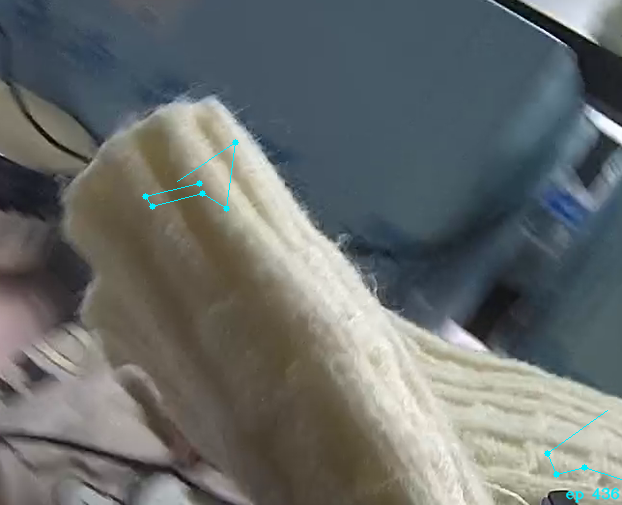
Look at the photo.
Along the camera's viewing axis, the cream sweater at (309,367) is 9.4 centimeters out.
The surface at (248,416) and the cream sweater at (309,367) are 1.1 centimeters apart.
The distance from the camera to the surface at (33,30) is 47.7 centimeters.
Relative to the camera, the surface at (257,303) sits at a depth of 9.7 centimeters.
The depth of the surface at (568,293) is 31.9 centimeters.
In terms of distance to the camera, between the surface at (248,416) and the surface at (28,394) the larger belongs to the surface at (28,394).
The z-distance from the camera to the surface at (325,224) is 36.8 centimeters.
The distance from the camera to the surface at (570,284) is 32.1 centimeters.
